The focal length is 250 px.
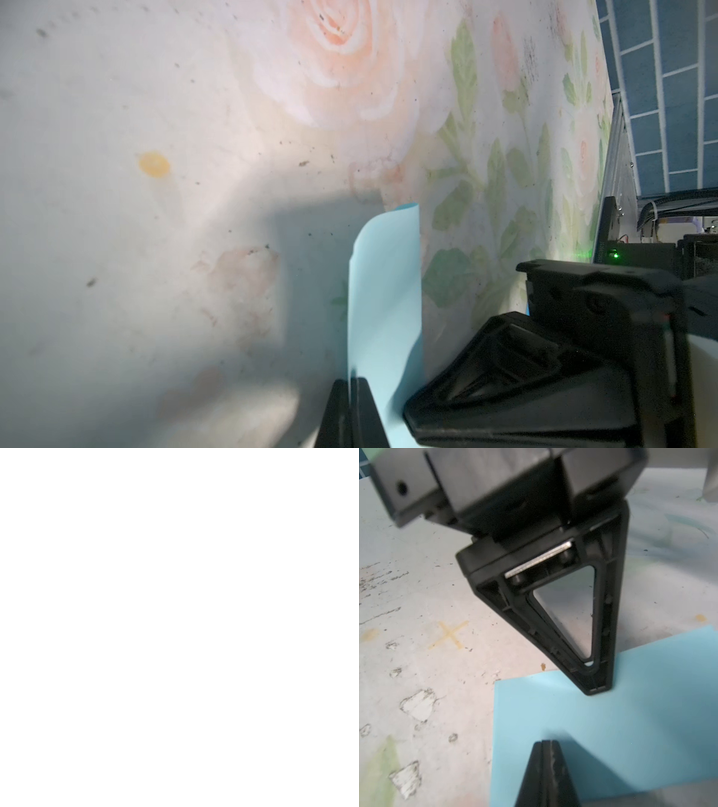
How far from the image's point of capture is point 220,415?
0.07m

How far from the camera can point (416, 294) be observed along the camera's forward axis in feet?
0.40

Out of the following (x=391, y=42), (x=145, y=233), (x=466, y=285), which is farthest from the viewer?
(x=466, y=285)

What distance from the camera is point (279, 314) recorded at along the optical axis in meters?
0.08

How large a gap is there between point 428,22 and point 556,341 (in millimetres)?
163

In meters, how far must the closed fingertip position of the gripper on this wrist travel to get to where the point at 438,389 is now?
0.06

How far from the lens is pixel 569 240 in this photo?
0.917ft

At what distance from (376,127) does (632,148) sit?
0.69 meters

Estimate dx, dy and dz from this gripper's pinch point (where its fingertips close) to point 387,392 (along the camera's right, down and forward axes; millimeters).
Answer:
(16, 13, 16)

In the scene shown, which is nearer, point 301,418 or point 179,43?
point 179,43

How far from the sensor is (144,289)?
0.06 meters

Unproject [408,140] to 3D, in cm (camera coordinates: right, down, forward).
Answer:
(2.7, -4.4, 11.9)

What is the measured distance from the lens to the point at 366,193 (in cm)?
10.4

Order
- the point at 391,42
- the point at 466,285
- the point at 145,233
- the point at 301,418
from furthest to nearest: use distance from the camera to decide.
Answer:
the point at 466,285, the point at 391,42, the point at 301,418, the point at 145,233

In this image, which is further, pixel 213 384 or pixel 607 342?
pixel 607 342

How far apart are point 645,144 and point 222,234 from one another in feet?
2.48

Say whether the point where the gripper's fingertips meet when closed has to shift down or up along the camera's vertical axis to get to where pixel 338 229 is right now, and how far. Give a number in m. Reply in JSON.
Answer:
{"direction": "up", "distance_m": 0.054}

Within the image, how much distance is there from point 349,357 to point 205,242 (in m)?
0.06

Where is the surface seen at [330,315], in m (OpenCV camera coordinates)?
(-0.008, 0.026, 0.093)

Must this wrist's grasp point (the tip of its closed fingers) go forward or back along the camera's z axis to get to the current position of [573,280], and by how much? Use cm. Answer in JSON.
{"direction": "forward", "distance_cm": 2.5}

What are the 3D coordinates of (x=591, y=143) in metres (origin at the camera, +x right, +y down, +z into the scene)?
(0.322, -0.122, 0.335)

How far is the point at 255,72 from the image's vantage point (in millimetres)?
78

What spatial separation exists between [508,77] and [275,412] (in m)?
0.23

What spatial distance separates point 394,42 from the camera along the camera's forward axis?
113mm

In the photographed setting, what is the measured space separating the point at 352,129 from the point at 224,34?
0.05m

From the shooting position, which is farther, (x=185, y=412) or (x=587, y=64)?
(x=587, y=64)

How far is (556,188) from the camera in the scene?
0.25 metres
